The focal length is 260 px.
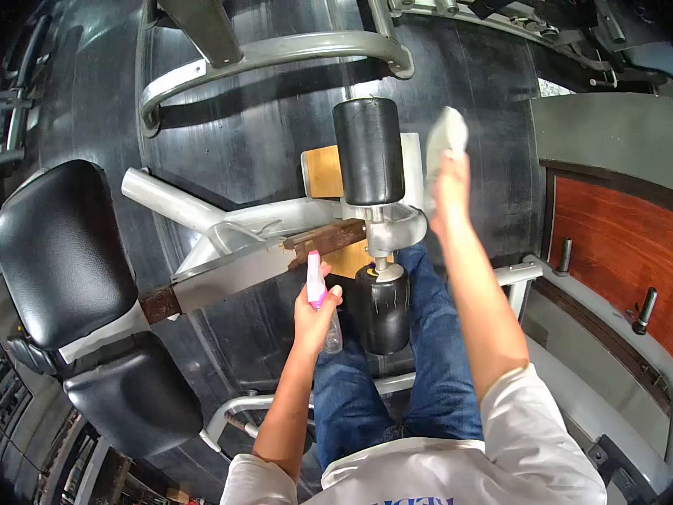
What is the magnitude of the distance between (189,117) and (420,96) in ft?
2.890

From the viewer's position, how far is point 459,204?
322 mm

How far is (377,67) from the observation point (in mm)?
772

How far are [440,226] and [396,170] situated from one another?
0.504 ft

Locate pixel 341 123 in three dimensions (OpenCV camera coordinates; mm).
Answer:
(9, -235, 428)

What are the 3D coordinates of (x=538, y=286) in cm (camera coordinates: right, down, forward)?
(110.4, 17.1, 108.2)

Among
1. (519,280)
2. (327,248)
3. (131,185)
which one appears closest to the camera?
(327,248)

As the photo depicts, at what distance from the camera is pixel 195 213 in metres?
0.853

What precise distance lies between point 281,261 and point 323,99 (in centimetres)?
65.7

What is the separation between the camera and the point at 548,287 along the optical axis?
3.172 feet

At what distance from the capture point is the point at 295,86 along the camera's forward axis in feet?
2.565

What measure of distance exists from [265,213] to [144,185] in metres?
0.535

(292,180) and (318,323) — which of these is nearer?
(318,323)

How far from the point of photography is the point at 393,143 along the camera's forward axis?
16.77 inches

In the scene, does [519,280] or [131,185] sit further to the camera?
[519,280]

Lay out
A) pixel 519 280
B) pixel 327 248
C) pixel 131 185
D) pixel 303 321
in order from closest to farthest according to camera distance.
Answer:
pixel 303 321 → pixel 327 248 → pixel 131 185 → pixel 519 280

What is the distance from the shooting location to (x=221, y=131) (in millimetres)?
823

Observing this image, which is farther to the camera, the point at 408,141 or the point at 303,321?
the point at 408,141

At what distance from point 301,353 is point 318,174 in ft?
1.912

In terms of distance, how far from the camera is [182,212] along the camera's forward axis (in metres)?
0.838

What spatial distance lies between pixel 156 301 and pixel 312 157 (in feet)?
2.008

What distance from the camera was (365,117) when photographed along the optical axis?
40.0cm

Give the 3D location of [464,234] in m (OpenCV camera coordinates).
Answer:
(0.171, -0.025, 0.315)
